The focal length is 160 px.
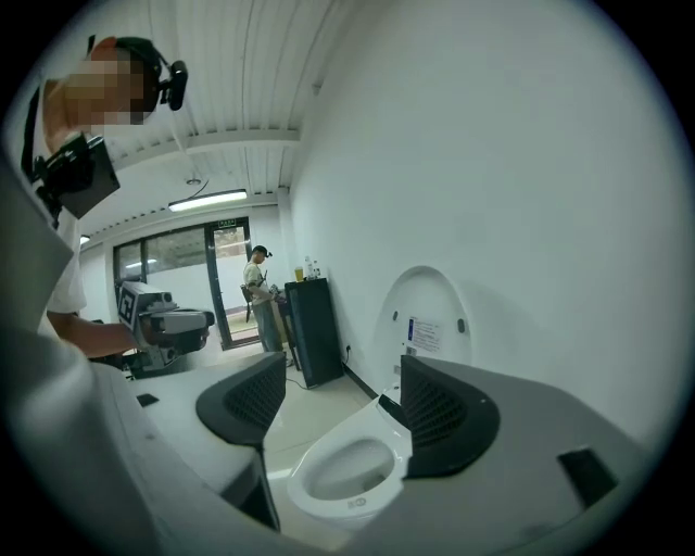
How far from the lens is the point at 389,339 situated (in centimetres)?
64.6

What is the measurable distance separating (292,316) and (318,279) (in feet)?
1.36

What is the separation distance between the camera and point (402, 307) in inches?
23.71

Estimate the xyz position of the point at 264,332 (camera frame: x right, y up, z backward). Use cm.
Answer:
(-101.1, -74.8, -194.4)

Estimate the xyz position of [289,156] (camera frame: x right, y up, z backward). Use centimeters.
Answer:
(-79.6, 177.8, -208.4)

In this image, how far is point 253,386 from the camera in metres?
0.06

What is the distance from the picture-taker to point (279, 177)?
252.6cm

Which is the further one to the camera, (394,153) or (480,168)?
(394,153)

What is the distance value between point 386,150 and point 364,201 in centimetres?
29.1

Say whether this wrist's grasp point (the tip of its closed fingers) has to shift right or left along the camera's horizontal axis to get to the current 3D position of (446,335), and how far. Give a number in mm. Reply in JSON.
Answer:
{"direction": "right", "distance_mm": 328}

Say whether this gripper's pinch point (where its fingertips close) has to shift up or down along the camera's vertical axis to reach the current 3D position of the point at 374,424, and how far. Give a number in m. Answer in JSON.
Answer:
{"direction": "down", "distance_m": 0.510}

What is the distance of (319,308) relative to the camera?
1.52 metres

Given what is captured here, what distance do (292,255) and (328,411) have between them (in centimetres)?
239.3

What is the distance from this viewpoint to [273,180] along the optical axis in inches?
101.10

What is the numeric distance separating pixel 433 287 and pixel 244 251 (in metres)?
3.40

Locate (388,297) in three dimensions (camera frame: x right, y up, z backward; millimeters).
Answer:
(182, -87, -636)

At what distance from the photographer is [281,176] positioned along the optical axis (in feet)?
8.23

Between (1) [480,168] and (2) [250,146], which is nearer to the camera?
(1) [480,168]

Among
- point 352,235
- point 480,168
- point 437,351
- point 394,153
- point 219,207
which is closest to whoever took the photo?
point 480,168

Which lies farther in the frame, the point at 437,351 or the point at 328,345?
the point at 328,345

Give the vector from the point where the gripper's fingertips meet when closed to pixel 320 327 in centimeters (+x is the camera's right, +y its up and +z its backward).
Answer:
(-19.9, -44.5, -140.4)

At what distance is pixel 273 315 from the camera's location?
1999 mm

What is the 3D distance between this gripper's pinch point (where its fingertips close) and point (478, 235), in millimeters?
502

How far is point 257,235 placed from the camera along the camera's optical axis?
2.93 m

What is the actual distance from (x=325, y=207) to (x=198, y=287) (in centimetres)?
309.0

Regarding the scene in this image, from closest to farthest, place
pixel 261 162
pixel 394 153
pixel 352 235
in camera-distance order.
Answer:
pixel 394 153, pixel 352 235, pixel 261 162

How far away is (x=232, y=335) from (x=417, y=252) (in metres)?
3.62
